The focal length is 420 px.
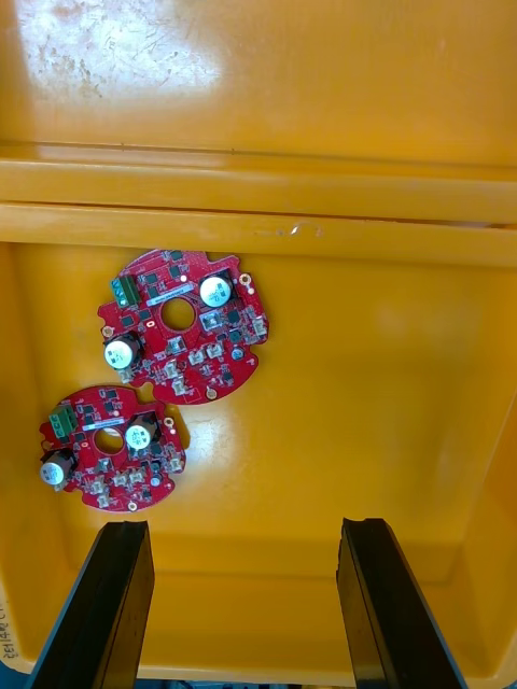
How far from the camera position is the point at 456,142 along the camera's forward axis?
208 mm

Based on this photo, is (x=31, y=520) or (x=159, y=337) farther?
(x=31, y=520)

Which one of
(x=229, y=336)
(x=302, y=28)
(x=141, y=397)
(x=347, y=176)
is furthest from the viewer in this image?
(x=141, y=397)

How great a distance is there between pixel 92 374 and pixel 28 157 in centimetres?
13.6

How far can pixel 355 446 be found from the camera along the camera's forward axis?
0.919ft

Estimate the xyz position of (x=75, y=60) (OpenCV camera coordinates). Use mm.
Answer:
(-81, -128, 196)

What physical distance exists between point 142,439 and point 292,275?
0.131 metres

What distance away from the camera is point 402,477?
29.0 cm

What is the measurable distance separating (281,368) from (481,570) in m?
0.206

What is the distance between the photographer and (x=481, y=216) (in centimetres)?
15.9

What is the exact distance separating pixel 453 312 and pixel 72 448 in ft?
0.821

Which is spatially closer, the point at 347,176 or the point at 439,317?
the point at 347,176

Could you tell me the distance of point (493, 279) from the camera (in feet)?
0.768

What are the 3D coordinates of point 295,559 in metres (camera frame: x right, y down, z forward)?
(0.036, 0.173, 0.323)

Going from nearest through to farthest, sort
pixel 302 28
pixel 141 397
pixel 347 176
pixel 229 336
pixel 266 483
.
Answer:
pixel 347 176
pixel 302 28
pixel 229 336
pixel 141 397
pixel 266 483

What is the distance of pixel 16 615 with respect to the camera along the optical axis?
0.266 metres

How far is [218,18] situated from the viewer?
18.9 cm

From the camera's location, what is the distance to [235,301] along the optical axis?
234mm

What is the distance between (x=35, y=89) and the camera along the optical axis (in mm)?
201

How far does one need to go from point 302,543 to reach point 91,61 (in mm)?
330

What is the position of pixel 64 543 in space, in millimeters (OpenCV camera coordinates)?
(-138, 157, 314)

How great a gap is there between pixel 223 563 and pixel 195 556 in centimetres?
2.3

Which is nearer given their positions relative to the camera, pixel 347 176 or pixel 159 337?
pixel 347 176
